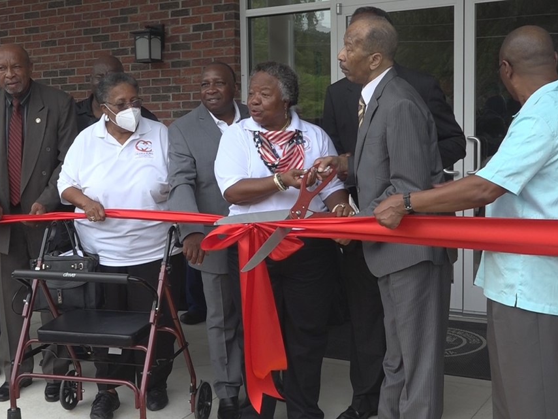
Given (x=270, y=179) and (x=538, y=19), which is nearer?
(x=270, y=179)

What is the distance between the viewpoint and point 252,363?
3.61 meters

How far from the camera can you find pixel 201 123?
4.22 meters

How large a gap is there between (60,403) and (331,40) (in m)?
3.61

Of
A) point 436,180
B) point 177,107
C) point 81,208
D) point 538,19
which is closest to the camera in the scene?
point 436,180

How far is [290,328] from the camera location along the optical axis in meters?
3.83

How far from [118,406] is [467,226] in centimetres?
238

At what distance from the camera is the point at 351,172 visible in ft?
11.6

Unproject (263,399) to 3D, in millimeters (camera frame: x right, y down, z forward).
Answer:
(-76, 953, 3865)

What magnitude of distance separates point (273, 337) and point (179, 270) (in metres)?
1.06

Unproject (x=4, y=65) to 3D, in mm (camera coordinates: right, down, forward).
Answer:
(-1599, -836, 4422)

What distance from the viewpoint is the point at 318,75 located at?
6547 millimetres

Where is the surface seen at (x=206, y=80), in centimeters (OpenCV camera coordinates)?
(-40, -71, 421)

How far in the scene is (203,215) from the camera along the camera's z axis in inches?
153

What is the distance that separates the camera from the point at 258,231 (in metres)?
3.49

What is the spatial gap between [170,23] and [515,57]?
4651 mm

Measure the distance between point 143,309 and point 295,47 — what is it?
10.4 ft

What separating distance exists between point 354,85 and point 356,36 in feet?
4.22

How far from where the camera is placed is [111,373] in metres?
4.33

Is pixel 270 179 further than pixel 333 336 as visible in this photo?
No

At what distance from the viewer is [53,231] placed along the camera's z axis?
420 cm

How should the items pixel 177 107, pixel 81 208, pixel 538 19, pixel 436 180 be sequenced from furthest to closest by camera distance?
pixel 177 107, pixel 538 19, pixel 81 208, pixel 436 180

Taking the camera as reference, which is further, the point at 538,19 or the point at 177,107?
the point at 177,107
